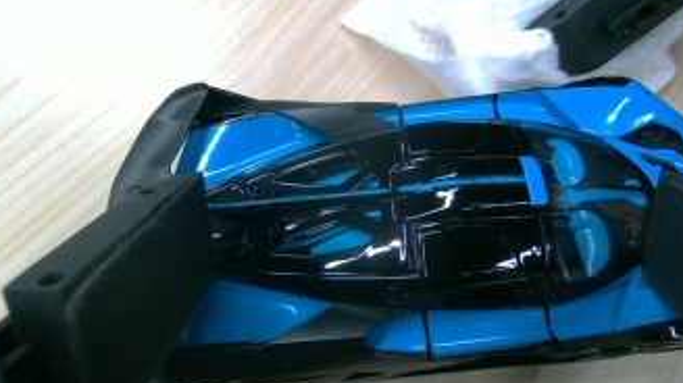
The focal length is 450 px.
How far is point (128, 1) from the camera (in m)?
0.176
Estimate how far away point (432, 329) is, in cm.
8.1
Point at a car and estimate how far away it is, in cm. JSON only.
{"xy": [429, 225], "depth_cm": 8.4}
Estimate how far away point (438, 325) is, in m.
0.082
